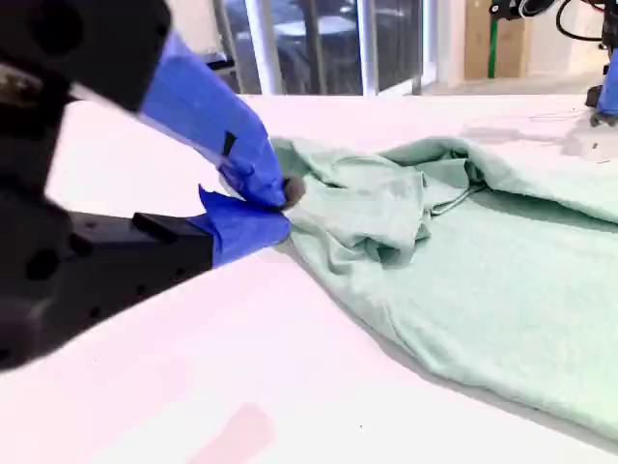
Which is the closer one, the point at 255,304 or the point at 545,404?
the point at 545,404

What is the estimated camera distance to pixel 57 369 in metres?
0.17

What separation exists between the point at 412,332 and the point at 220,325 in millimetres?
82

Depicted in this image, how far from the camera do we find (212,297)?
0.665ft

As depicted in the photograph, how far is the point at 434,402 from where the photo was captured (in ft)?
0.43

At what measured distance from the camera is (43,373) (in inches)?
6.41

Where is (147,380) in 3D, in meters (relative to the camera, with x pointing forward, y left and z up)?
(0.154, 0.066, -0.063)

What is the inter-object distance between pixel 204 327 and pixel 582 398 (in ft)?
0.46

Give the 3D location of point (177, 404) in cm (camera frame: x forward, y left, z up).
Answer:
(14.1, 5.1, -6.6)

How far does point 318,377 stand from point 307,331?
0.03 metres

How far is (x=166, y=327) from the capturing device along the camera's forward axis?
18.3 centimetres

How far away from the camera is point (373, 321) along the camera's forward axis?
0.556 feet

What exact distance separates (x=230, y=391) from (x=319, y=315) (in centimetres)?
5.0

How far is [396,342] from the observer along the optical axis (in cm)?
15.7

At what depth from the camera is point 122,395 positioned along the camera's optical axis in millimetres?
148

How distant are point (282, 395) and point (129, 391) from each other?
55 millimetres

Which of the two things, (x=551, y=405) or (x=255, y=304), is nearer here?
(x=551, y=405)

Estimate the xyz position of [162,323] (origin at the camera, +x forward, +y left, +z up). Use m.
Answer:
(0.187, 0.074, -0.049)

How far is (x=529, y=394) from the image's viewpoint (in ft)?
0.42

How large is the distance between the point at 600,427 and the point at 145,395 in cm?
14.1

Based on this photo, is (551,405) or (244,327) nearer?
(551,405)
